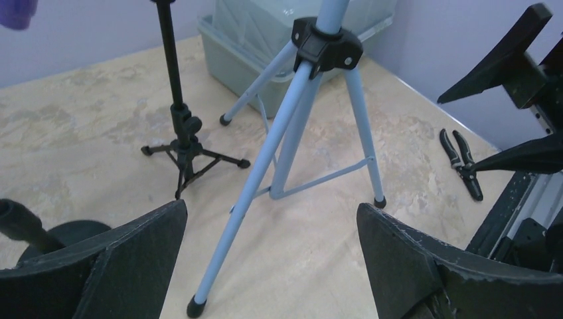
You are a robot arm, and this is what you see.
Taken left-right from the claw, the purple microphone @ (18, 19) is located 23.9 centimeters to the left.
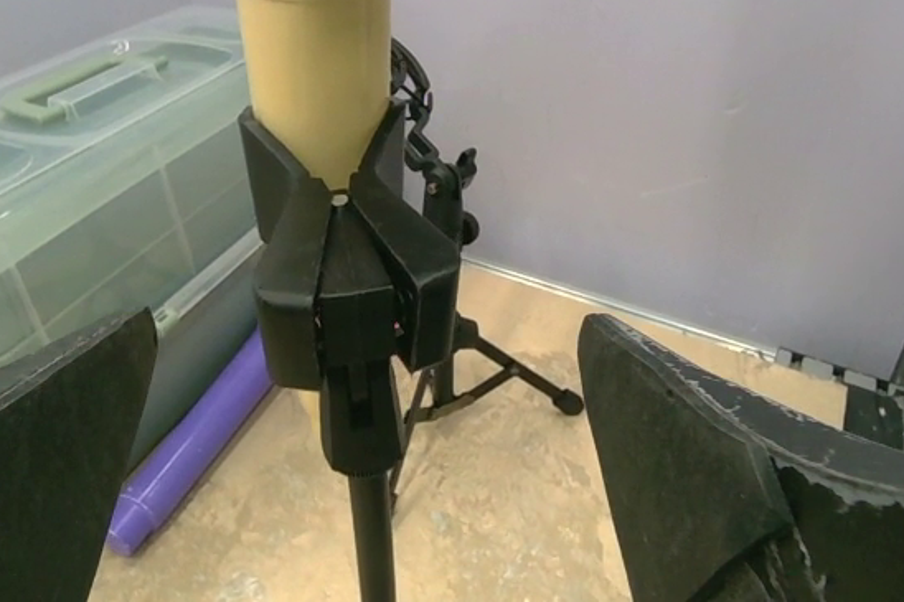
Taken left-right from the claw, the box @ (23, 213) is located 18.6 centimeters to the left.
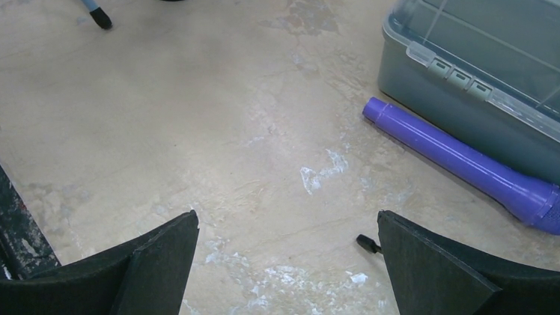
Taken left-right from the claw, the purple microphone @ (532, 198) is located 23.6 centimeters to the right.
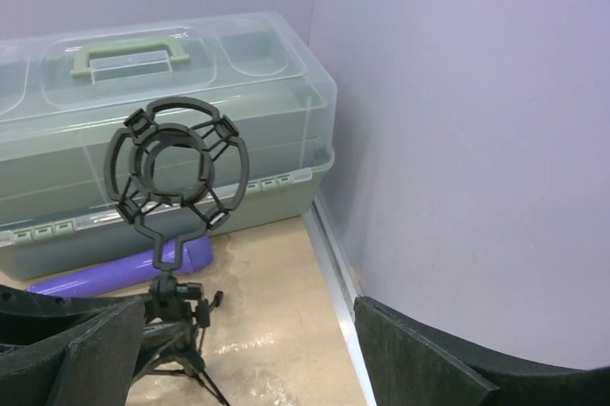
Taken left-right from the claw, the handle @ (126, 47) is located 13.5 centimeters to the left.
